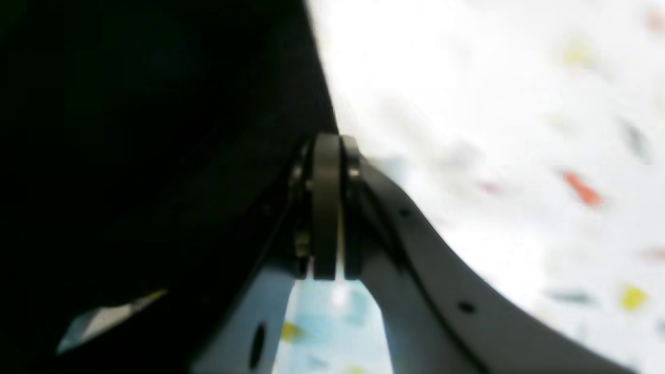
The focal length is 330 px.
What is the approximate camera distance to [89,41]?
108mm

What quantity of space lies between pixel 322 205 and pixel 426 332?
0.144ft

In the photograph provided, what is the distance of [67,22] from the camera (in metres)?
0.11

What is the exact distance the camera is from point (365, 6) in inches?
3.94

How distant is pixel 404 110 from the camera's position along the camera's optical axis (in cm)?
10.7

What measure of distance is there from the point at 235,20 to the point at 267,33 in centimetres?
1.1

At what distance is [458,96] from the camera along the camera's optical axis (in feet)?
0.34

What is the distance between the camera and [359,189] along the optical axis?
0.09 meters

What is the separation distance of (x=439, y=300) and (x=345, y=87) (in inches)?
2.87

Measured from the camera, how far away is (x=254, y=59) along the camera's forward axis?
0.11 meters

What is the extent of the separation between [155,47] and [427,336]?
0.12 metres

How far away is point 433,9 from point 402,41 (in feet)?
0.04

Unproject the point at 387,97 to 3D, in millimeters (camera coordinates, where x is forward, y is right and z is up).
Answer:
(106, 18, 29)

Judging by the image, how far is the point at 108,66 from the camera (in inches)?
4.38

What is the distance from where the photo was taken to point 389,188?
0.09m

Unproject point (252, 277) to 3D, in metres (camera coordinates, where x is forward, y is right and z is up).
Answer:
(0.065, -0.016, -0.018)

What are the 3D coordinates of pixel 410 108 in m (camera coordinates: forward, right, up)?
(0.106, 0.025, 0.025)

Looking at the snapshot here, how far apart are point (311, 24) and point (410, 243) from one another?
0.241 feet

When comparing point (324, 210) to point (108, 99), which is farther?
point (108, 99)
